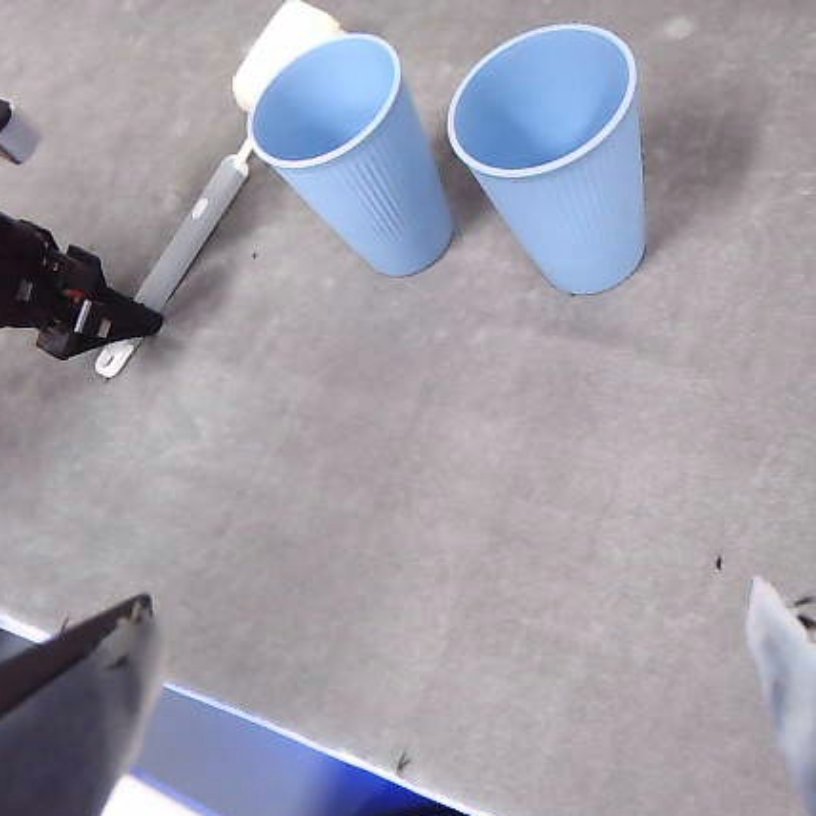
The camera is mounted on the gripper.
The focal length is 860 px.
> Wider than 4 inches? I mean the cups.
No.
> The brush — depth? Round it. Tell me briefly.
Approximately 22 inches.
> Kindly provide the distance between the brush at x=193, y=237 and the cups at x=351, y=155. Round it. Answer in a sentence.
I get 8 inches.
